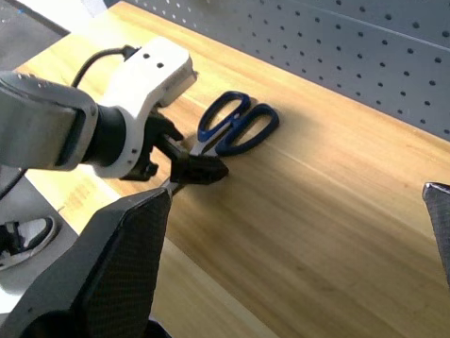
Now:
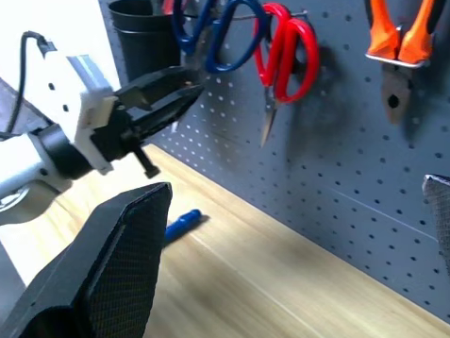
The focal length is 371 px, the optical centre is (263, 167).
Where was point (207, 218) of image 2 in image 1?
[195, 74]
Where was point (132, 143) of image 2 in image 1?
moved
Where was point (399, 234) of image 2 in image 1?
[416, 55]
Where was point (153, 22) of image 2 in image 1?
out of view
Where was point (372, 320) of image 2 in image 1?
[386, 156]
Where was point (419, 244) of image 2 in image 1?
[440, 63]
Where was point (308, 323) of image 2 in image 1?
[317, 168]
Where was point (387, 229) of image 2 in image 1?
[401, 52]
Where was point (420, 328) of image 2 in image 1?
[439, 158]
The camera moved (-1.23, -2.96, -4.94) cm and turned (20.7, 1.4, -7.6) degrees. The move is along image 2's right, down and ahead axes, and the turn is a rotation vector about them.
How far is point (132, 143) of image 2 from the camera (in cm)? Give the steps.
In image 1: it moved, so can't triangulate
Depth by eye ≈ 31.4 cm
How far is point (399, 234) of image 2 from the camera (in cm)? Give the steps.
In image 1: (416, 55)
Lens distortion: small
Without the rotation = (416, 55) rotated by (-20.7, -1.4, 7.6) degrees = (405, 212)
Shift in y = 212 - 234 = -22 px
Pixels from centre = 212 - 167 = 45 px
Depth = (focal length * move down - pixels from centre * move ahead) / shift = (371 * (-2.96) - 45 * (-4.94)) / (-22) = (-1098.16 - (-222.3)) / (-22) = -875.86 / (-22) = 39.8 cm
